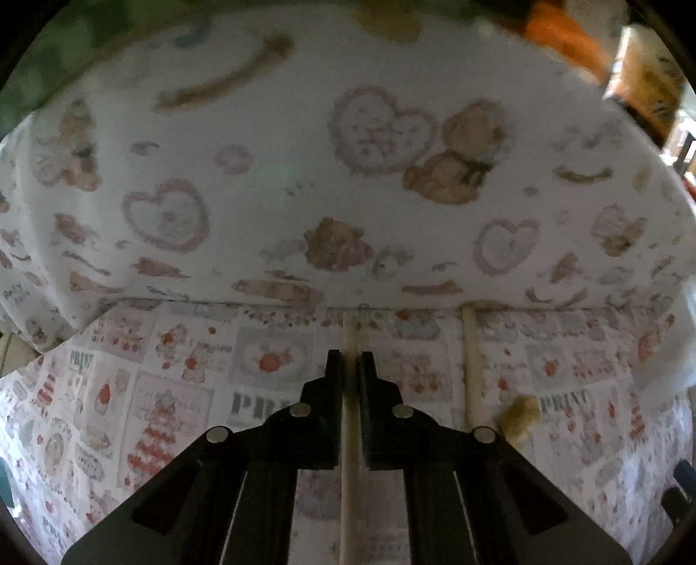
(1) The point at (342, 250) nearer to the lens than the point at (452, 365)? Return JSON.
Solution: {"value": true}
(2) camera to the pale wooden chopstick at (350, 337) distance pls
I need it in centimeters. Return JSON.
Solution: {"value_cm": 14.2}
(3) What's the camera's distance to the point at (373, 314)? I need it in centimeters. Return JSON.
Solution: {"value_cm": 15.1}
(4) Which is nearer in depth, the point at (252, 389) or the point at (545, 215)? Return JSON.
Solution: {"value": "point at (545, 215)"}
